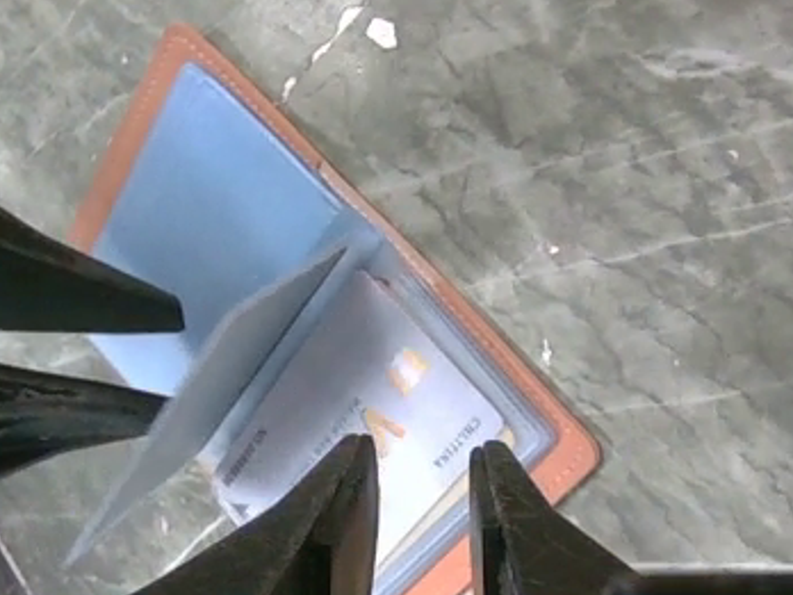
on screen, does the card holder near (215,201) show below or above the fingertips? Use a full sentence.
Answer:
In the shot, the card holder near (215,201) is above the fingertips.
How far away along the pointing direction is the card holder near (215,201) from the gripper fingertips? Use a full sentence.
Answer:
The axial distance from the jaws to the card holder near (215,201) is 3.9 inches.
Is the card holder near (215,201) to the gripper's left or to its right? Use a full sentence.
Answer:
From the hand's current position, the card holder near (215,201) is to the left.
